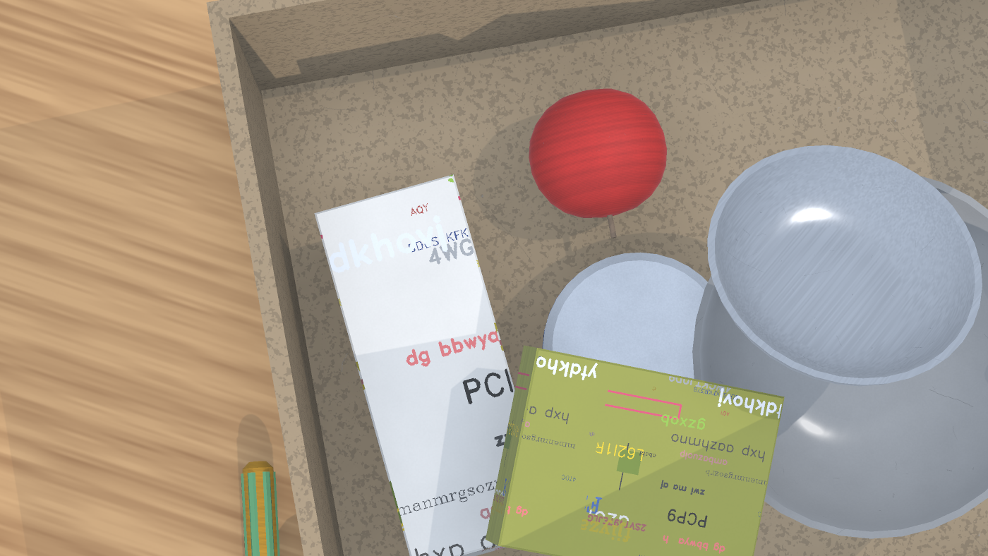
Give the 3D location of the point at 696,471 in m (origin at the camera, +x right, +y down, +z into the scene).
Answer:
(0.083, 0.079, 1.204)

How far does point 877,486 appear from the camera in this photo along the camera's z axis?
126.8cm

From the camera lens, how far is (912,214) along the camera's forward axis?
1.229m

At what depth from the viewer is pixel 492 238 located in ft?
4.399

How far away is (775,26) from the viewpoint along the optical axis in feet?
4.435

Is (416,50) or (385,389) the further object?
(416,50)

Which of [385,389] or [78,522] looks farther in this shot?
[78,522]

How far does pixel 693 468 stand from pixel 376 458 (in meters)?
0.184

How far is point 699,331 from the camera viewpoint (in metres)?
1.232

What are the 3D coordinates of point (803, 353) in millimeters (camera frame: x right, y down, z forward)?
(126, 31, 1196)

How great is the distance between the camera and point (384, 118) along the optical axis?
134.7cm

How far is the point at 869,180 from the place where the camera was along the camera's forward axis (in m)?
1.232

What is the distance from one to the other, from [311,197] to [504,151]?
91mm

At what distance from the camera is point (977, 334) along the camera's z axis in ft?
4.185

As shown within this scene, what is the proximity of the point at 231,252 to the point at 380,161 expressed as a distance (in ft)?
0.262

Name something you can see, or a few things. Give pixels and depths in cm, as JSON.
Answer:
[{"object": "bowl", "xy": [844, 265], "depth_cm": 122.4}]

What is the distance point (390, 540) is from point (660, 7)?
26.9 cm
